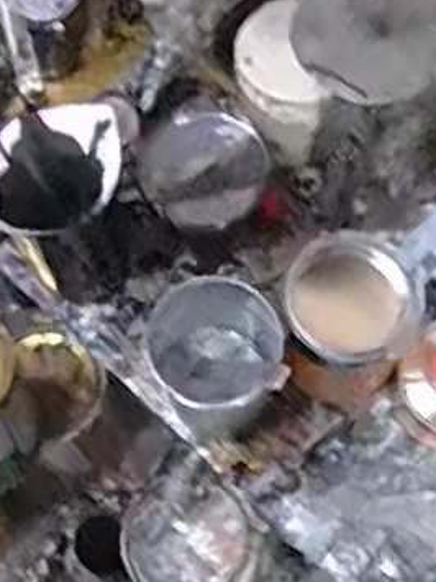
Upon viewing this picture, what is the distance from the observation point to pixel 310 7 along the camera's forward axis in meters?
0.63

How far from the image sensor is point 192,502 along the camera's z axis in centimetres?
112.5

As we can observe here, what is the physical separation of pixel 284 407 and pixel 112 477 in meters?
0.56

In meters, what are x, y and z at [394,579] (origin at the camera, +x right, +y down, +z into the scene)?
(0.148, 0.244, 0.786)

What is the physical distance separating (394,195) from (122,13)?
34.5cm

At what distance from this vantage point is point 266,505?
31.67 inches

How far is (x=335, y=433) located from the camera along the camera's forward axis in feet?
2.70

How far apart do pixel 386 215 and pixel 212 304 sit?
22.1 centimetres

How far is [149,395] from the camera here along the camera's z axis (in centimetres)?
82.6

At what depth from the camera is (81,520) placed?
4.397 feet

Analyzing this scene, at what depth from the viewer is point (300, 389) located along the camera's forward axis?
0.85 meters

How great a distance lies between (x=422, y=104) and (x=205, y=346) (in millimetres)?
337

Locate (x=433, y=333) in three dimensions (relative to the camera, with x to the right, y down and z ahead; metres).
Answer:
(0.182, 0.037, 0.795)

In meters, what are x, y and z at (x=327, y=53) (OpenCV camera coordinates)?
(0.074, -0.161, 0.640)

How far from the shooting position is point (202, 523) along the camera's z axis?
3.716ft

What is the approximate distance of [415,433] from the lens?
81.6 centimetres
